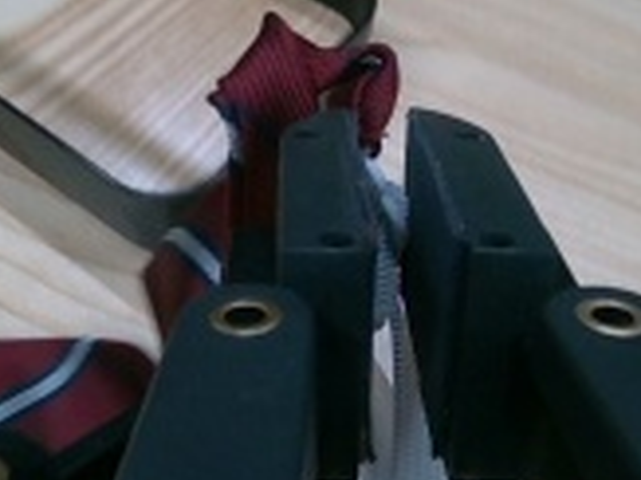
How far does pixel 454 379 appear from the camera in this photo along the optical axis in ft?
0.275

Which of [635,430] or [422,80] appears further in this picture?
[422,80]

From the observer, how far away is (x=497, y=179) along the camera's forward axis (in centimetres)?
9.2

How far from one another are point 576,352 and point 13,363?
170 millimetres

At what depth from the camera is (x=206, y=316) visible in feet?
0.240

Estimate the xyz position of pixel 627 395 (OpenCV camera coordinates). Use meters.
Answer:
(0.022, 0.011, 0.064)

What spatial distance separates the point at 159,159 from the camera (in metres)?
0.232

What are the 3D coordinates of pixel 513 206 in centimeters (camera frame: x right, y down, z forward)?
(1.9, -0.4, 8.7)

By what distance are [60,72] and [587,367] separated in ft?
0.693

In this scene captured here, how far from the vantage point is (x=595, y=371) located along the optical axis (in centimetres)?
6.6

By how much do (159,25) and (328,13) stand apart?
0.052 m

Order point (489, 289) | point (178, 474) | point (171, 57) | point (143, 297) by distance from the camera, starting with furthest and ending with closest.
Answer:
point (171, 57)
point (143, 297)
point (489, 289)
point (178, 474)

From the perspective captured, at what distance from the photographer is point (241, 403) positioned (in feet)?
0.209

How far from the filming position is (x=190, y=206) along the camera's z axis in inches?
8.11

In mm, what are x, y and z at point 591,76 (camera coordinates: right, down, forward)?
(85, -51, 264)

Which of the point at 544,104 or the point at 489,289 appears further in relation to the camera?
the point at 544,104

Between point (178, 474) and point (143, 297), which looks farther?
point (143, 297)

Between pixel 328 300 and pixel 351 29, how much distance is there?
19.1 centimetres

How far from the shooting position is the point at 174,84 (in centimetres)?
24.5

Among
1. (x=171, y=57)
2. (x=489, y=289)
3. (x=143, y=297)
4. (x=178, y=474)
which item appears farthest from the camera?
(x=171, y=57)

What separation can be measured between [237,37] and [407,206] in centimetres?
16.5

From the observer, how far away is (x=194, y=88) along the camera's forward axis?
0.245m
